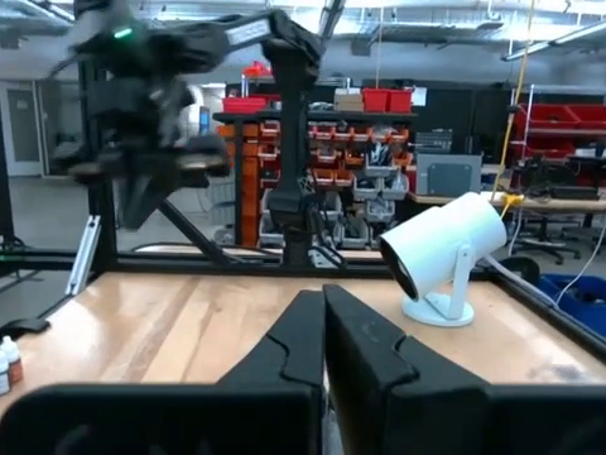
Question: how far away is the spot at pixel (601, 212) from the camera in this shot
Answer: It's 240 cm away.

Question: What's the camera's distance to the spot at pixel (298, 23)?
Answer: 65 cm.

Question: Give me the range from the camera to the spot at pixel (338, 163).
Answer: I'd say 233 cm.

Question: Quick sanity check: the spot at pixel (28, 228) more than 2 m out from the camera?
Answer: Yes

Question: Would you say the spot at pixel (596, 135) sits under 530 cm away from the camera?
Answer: Yes

